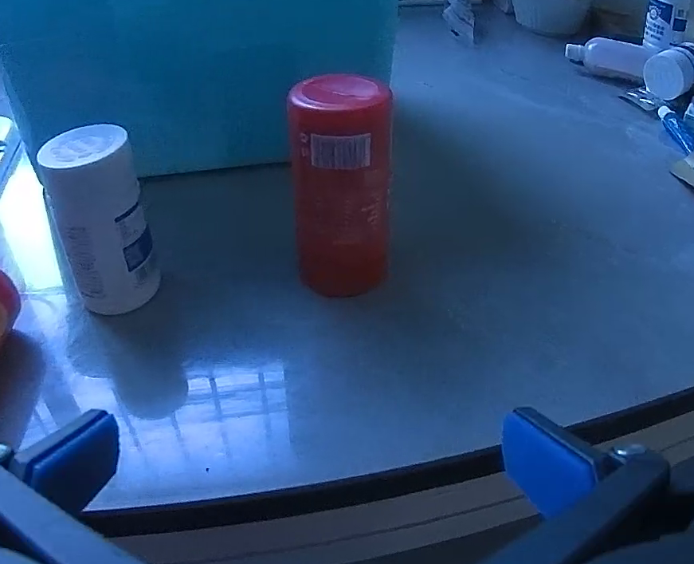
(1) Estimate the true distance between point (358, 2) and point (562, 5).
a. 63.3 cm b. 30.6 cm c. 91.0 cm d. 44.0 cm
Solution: d.
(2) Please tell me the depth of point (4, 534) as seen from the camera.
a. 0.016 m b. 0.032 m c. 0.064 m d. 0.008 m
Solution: c.
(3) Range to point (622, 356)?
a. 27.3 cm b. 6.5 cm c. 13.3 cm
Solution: a.
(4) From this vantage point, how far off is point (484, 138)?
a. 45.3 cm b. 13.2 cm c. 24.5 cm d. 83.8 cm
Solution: a.
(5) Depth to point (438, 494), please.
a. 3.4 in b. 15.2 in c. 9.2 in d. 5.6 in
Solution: c.
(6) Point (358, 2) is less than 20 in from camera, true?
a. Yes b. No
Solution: a.
